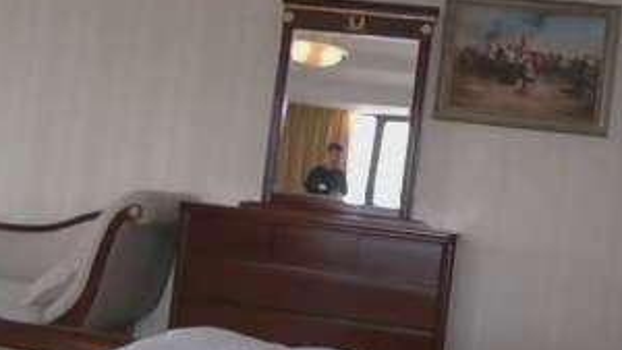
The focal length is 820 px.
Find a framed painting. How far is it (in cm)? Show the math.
Pixel: (525, 63)
Edge pixels: (442, 52), (613, 71)
Size in pixels = √((613 - 442)² + (71 - 52)²) = 172 px
Actual size ≈ 76.9 cm
Depth = focal length × actual size / size in pixels = 820 × 76.9 / 172 = 366.6 cm
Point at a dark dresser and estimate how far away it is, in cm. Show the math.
Pixel: (332, 278)
Edge pixels: (179, 255), (449, 300)
Size in pixels = √((449 - 179)² + (300 - 255)²) = 274 px
Actual size ≈ 111.5 cm
Depth = focal length × actual size / size in pixels = 820 × 111.5 / 274 = 333.7 cm
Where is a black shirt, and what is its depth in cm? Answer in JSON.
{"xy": [322, 181], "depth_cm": 374.4}
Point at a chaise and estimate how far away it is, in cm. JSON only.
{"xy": [88, 270], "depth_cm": 311.9}
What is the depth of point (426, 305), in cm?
325.5
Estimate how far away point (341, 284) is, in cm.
328.9
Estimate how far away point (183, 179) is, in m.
3.821
